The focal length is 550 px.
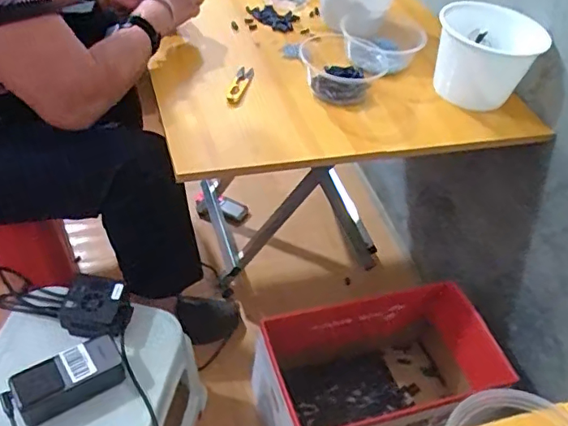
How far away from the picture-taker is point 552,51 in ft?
2.68

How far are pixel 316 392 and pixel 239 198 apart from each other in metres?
0.52

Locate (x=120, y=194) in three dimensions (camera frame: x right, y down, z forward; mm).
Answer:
(-258, -29, 862)

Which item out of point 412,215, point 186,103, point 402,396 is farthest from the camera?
point 412,215

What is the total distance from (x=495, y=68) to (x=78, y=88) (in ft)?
2.16

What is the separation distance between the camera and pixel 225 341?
1104mm

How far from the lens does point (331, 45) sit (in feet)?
3.06

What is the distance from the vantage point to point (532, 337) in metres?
0.96

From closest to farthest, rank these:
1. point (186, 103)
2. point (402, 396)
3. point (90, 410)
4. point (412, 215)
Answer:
point (90, 410)
point (186, 103)
point (402, 396)
point (412, 215)

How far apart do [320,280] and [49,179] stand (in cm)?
64.8

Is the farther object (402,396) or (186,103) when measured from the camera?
(402,396)

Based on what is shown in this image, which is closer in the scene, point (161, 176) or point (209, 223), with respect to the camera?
point (161, 176)

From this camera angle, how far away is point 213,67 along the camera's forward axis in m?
0.92

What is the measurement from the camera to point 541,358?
936 millimetres

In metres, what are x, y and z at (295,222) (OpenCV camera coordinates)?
(0.029, 0.023, 1.356)

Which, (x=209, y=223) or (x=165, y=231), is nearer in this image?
(x=165, y=231)

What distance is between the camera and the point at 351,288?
126.7cm

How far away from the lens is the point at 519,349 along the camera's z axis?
1.00 meters

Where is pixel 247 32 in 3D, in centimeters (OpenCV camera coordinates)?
(-6.7, -33.6, 101.9)

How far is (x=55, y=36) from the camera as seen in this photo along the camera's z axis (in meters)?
0.73

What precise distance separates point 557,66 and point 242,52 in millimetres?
500

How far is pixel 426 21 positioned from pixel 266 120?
39.9cm

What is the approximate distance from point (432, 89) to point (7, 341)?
77.1 centimetres
